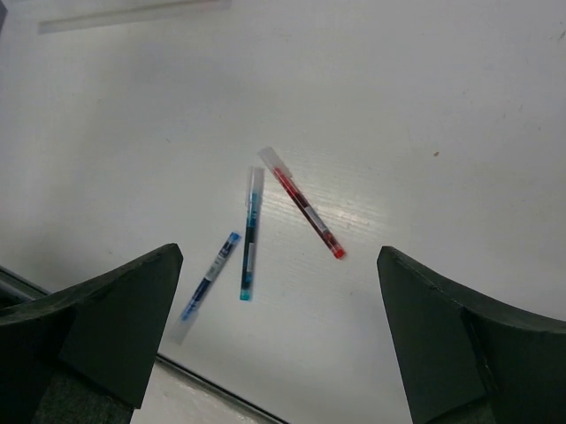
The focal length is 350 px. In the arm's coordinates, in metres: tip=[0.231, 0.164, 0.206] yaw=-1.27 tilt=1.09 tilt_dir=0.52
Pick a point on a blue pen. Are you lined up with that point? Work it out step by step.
Blue pen: at (179, 330)
Spot straight below the gripper: (364, 263)
Gap right in the picture: about -0.206 m
Gap up in the picture: about -0.073 m
Picture right, in the arm's axes = (cos(yaw), sin(yaw)) = (cos(-1.27), sin(-1.27)) = (0.296, -0.955)
Picture up, in the arm's axes = (-sin(yaw), cos(yaw)) = (0.955, 0.296)
Move = gap right * picture right + gap up * picture up = -0.206 * (0.296, -0.955) + (-0.073) * (0.955, 0.296) = (-0.131, 0.175) m
New position = tip + move = (0.231, 0.164) + (-0.131, 0.175) = (0.100, 0.339) m
Distance to move = sqrt((-0.131)^2 + 0.175^2) = 0.219 m
Lined up (within 0.02 m)? 0.219 >= 0.02, so no
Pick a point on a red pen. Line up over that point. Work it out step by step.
Red pen: at (268, 155)
Spot straight below the gripper: (364, 263)
Gap right in the picture: about -0.098 m
Gap up in the picture: about 0.115 m
Picture right, in the arm's axes = (cos(yaw), sin(yaw)) = (cos(-1.27), sin(-1.27)) = (0.296, -0.955)
Picture up, in the arm's axes = (-sin(yaw), cos(yaw)) = (0.955, 0.296)
Move = gap right * picture right + gap up * picture up = -0.098 * (0.296, -0.955) + 0.115 * (0.955, 0.296) = (0.081, 0.128) m
New position = tip + move = (0.231, 0.164) + (0.081, 0.128) = (0.312, 0.292) m
Distance to move = sqrt(0.081^2 + 0.128^2) = 0.151 m
Lined up to begin with (within 0.02 m)? 0.151 >= 0.02, so no
